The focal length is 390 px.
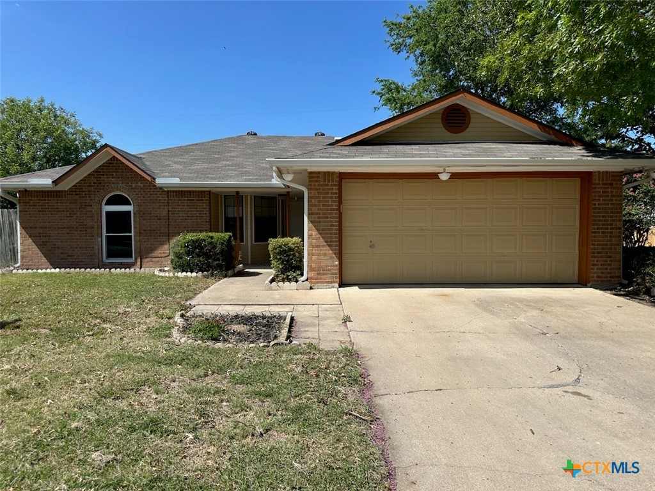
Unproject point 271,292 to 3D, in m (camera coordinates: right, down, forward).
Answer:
(-1.20, 1.01, 8.44)

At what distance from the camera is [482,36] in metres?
17.6

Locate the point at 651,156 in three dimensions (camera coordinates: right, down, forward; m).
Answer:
(6.83, -1.88, 8.30)

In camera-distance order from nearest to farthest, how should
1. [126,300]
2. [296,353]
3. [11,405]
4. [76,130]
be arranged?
[11,405] → [296,353] → [126,300] → [76,130]

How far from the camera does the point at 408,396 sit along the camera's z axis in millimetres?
3602

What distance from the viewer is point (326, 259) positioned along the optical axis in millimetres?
8742

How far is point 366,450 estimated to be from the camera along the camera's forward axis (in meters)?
2.73

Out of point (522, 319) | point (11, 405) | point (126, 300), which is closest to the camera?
point (11, 405)

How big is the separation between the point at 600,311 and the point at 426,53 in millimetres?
17101

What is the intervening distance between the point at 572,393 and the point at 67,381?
4802mm

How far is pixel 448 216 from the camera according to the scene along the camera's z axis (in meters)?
9.11

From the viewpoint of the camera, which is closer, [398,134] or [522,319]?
[522,319]

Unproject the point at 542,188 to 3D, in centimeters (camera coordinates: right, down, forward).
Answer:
(492, -130, 903)

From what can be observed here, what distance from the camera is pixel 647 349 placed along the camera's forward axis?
4805mm

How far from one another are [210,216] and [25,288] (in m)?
5.10

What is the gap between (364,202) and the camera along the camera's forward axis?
9000mm

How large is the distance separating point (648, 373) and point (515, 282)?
521 cm

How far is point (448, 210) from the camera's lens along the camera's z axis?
29.8ft

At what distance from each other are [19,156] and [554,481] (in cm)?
3551

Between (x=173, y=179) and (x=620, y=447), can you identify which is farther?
(x=173, y=179)

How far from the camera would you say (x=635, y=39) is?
6.50m

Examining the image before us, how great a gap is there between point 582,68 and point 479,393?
257 inches

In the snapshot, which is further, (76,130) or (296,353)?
(76,130)
